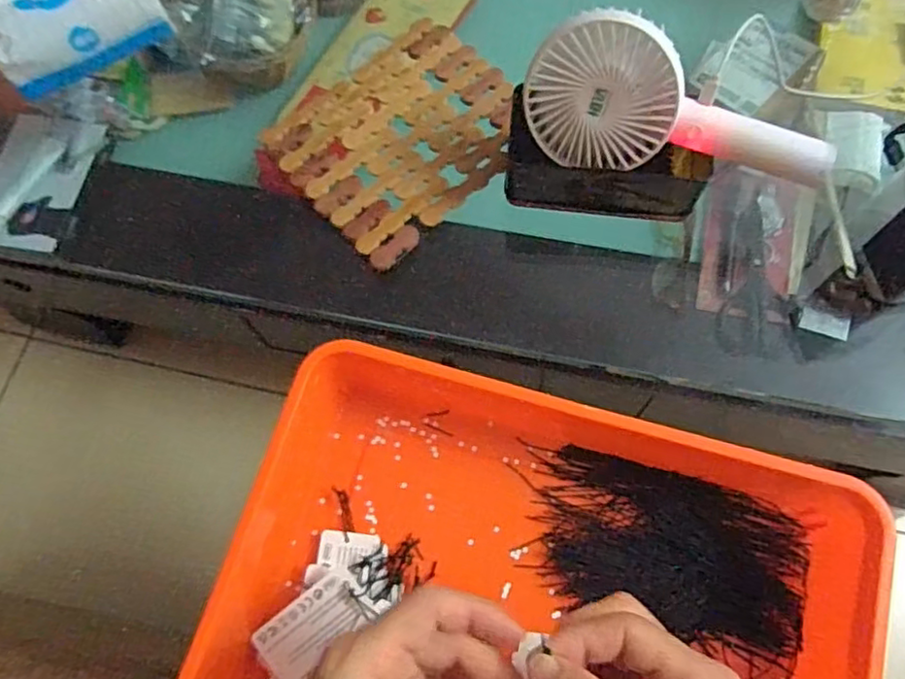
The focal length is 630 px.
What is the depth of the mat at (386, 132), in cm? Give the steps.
Endpoints: (318, 215), (491, 64)
Actual size ≈ 18.8 cm
Size in pixels = √((491 − 318)² + (215 − 64)²) = 230 px
Distance = focal length × actual size / size in pixels = 630 × 18.8 / 230 = 51.5 cm
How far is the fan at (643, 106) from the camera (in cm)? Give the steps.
Endpoints: (526, 123), (832, 148)
Actual size ≈ 20.3 cm
Size in pixels = √((832 − 526)² + (148 − 123)²) = 307 px
Distance = focal length × actual size / size in pixels = 630 × 20.3 / 307 = 41.7 cm
